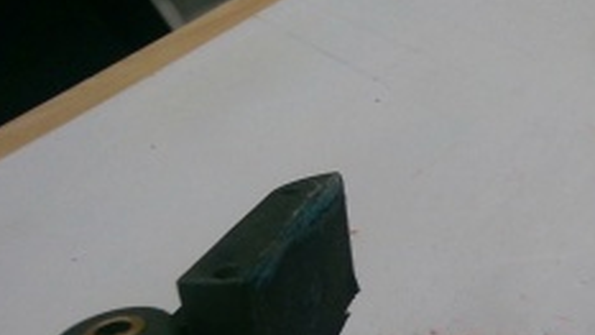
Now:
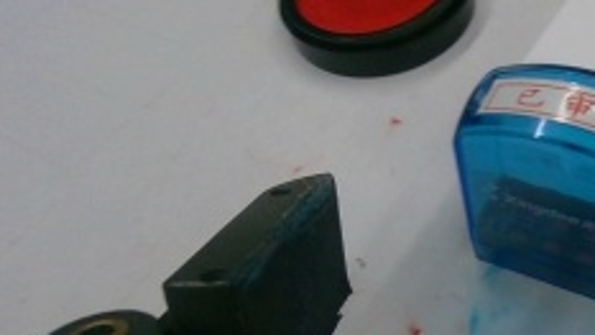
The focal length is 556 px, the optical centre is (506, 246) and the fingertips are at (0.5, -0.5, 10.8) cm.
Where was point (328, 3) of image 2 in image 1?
out of view
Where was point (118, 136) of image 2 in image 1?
[495, 108]
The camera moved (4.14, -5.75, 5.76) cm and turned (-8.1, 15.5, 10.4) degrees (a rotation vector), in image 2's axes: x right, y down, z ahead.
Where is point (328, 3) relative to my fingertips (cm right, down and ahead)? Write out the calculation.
Same point in image 1: out of view, so can't triangulate
Depth by eye ≈ 19.1 cm
Right of the camera = (x - centre x) × depth / focal length = (328 - 506) × 19.1 / 556 = -6.1 cm
Down from the camera = (y - centre y) × depth / focal length = (3 - 246) × 19.1 / 556 = -8.3 cm
From the fingertips = (right, down, depth) - fingertips = (-6.1, -8.3, 19.1) - (0.5, -0.5, 10.8) = (-6.6, -7.8, 8.3) cm
If I closed now, would that point be between the fingertips? no
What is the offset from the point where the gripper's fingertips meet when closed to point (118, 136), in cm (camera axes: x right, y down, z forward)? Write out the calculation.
Same point in image 1: (495, 108)
Lens distortion: small
With the camera's turn undone = (495, 108) rotated by (8.1, -15.5, -10.4) degrees = (301, 31)
Shift in x = 301 - 118 = 183 px
Pixels from centre = 301 - 506 = -205 px
Depth = (focal length × move right - pixels from centre × move ahead) / shift = (556 × 4.14 - (-205) × 5.76) / 183 = (2301.84 - (-1180.8)) / 183 = 3482.64 / 183 = 19.0 cm
Right of the camera = (x - centre x) × depth / focal length = (118 - 506) × 19.0 / 556 = -13.3 cm
Down from the camera = (y - centre y) × depth / focal length = (136 - 246) × 19.0 / 556 = -3.8 cm
From the fingertips = (right, down, depth) - fingertips = (-13.3, -3.8, 19.0) - (0.5, -0.5, 10.8) = (-13.8, -3.3, 8.2) cm
If I closed now, would that point be between the fingertips? no
